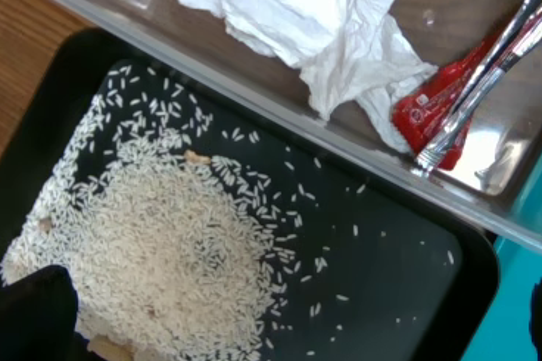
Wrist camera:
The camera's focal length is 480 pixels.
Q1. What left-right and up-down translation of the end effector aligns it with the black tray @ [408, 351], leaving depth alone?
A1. 60 millimeters to the right; 167 millimeters down

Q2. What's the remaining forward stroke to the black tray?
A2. 120 millimeters

